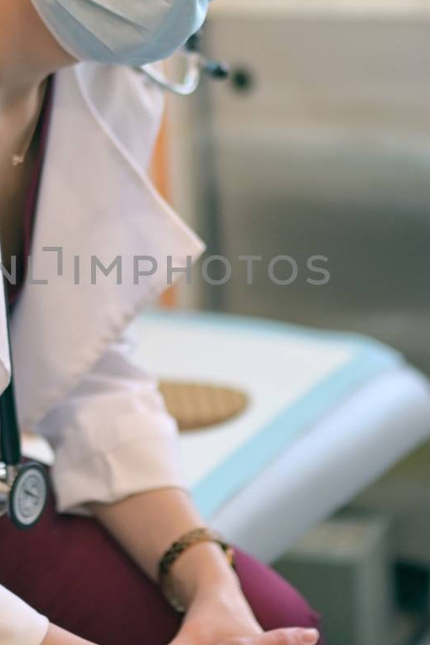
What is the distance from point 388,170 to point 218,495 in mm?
849

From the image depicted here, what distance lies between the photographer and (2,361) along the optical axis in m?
1.18

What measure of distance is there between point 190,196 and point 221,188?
0.06 meters

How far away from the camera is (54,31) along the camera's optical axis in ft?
3.87

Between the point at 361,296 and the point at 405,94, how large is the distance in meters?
0.35

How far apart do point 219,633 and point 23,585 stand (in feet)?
0.63

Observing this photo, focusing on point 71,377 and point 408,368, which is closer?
point 71,377

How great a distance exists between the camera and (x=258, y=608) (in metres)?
1.37

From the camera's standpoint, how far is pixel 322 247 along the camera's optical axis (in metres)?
2.38

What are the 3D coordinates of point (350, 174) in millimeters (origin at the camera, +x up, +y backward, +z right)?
(242, -2312, 221)

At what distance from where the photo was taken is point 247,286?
248 centimetres

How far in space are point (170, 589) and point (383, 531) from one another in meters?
0.96

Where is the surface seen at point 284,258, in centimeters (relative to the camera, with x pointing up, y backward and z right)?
(11, -244, 12)

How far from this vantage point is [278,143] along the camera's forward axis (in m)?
2.37

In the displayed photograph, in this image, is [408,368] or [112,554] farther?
[408,368]

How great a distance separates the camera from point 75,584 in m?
1.33

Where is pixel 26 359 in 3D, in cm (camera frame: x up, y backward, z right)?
(-4, -135, -18)

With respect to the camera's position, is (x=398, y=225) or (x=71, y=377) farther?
(x=398, y=225)

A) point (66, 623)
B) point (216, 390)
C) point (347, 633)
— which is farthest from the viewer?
point (347, 633)

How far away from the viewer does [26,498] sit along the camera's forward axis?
50.5 inches

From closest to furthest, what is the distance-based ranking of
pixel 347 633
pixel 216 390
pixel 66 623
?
1. pixel 66 623
2. pixel 216 390
3. pixel 347 633

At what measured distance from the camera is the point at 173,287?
8.26 ft
